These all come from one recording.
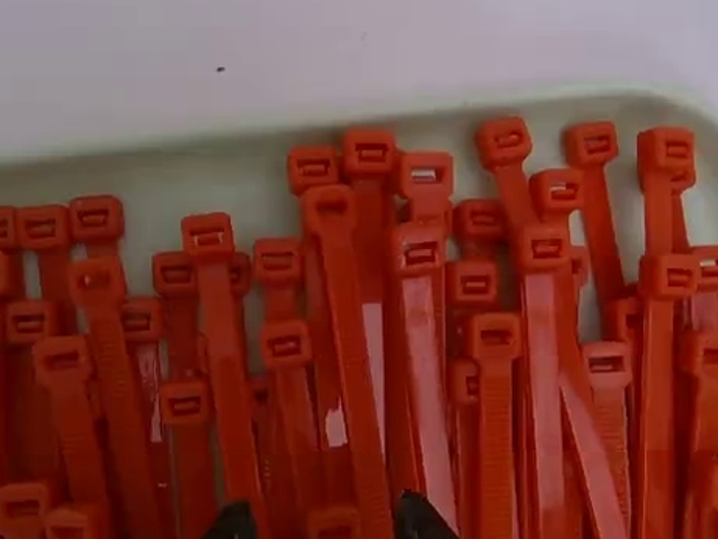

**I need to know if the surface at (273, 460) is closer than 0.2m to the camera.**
yes

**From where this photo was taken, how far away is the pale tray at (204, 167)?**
Close to 0.117m.

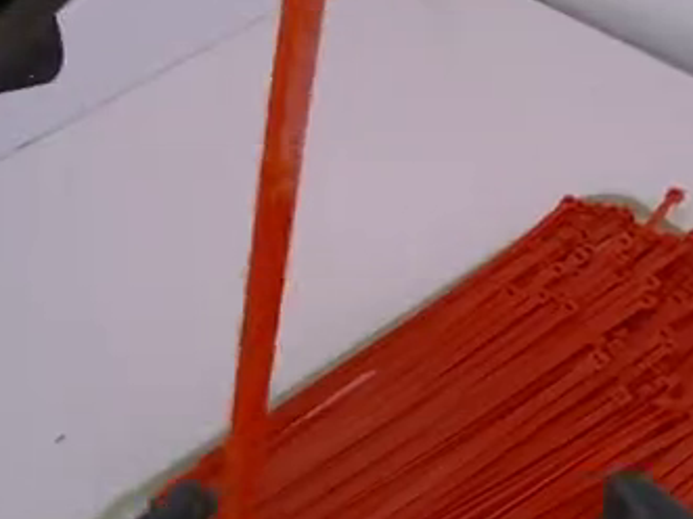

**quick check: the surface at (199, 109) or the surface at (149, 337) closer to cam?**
That's the surface at (149, 337).

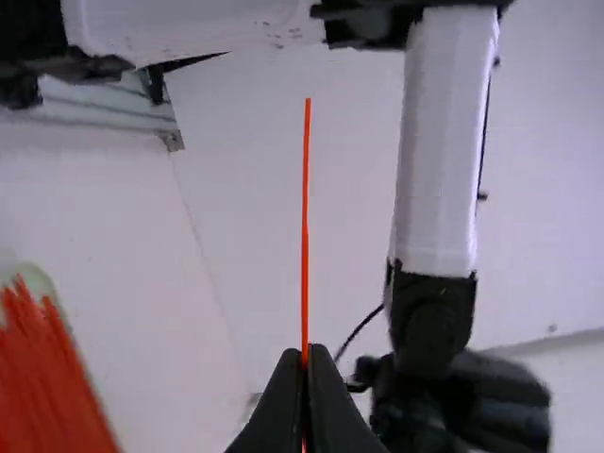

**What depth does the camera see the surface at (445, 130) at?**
Somewhere near 0.247m.

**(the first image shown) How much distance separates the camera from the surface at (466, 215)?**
Estimated at 0.122m.

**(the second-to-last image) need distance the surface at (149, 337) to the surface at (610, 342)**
Somewhere around 0.287m.

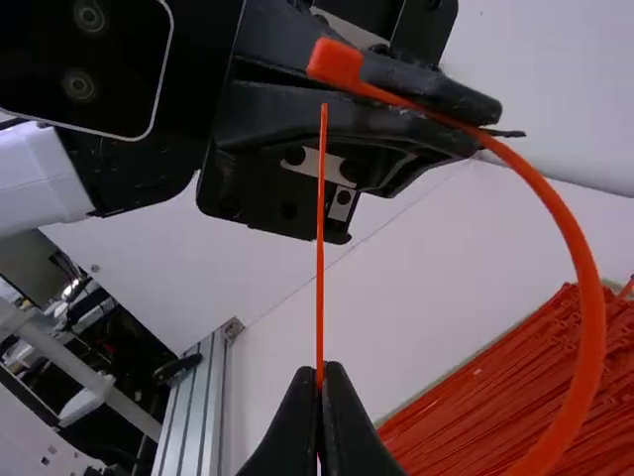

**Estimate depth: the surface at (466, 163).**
Estimated at 0.831m.

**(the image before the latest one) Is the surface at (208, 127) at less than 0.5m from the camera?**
no

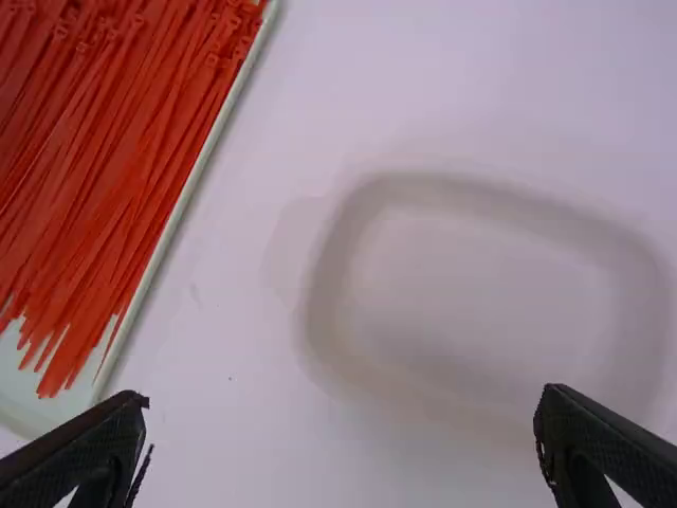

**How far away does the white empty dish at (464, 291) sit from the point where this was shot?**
Roughly 0.254m.

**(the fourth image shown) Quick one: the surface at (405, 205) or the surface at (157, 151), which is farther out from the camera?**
The surface at (405, 205) lies farther out.

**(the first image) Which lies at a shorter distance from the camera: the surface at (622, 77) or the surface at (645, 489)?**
I'd say the surface at (645, 489).

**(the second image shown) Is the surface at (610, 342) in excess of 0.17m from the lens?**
yes

